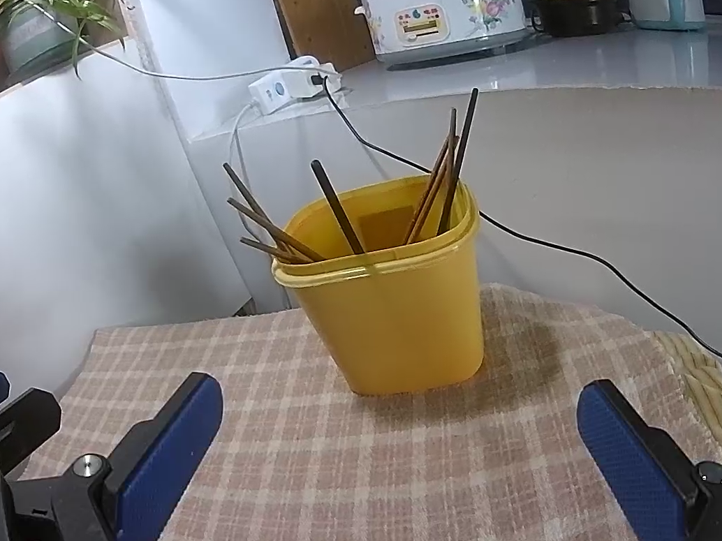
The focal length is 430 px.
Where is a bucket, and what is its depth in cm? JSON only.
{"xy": [394, 313], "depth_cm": 28.5}
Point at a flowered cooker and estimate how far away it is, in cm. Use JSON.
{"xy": [433, 10], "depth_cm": 54.5}
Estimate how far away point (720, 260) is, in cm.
34.3
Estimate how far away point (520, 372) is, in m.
0.328
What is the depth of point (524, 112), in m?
0.375
